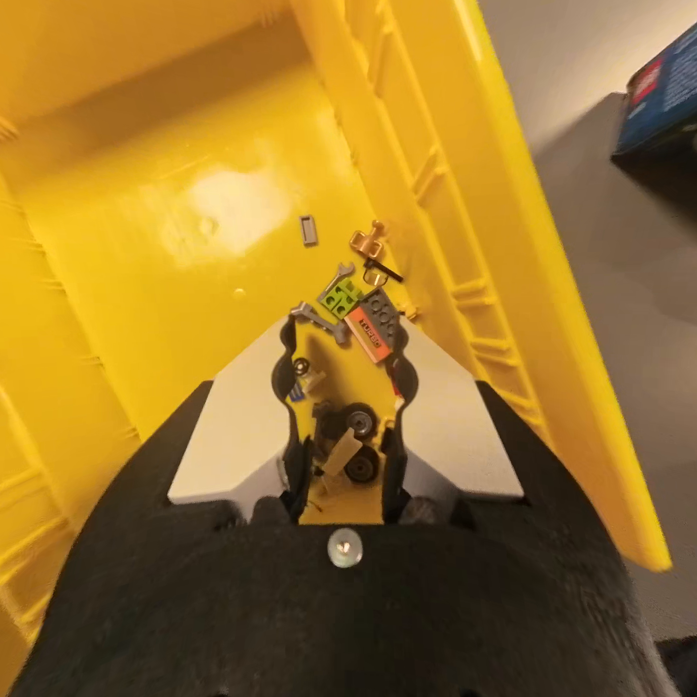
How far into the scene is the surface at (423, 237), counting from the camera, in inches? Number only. 5.0
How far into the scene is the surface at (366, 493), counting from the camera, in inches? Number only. 6.8
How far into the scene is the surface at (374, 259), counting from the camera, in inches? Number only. 6.5
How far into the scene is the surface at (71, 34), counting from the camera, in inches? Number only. 5.3
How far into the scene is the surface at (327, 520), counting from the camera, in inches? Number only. 6.9
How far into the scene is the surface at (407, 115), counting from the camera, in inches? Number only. 4.1
